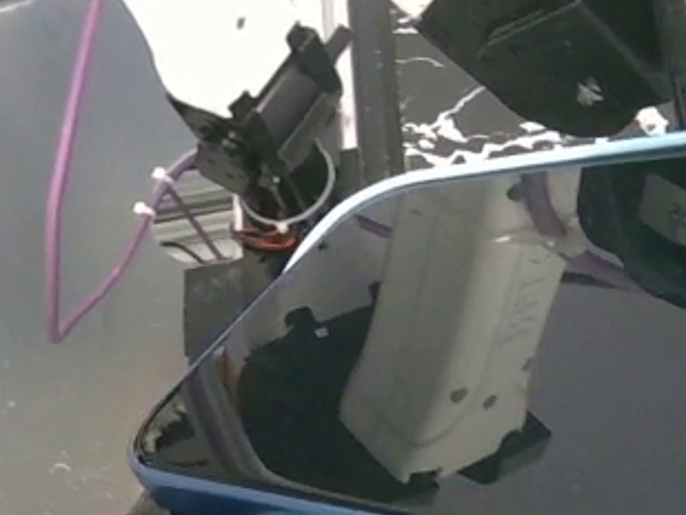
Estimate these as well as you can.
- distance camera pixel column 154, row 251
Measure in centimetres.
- approximately 60.6 centimetres
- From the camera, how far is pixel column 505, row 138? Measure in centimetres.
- approximately 57.9 centimetres
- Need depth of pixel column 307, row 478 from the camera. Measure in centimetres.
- approximately 10.0 centimetres
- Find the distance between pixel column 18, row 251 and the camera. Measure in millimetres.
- approximately 637 millimetres
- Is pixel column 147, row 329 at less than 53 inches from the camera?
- yep
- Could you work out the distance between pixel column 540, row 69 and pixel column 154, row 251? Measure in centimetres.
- approximately 41.1 centimetres
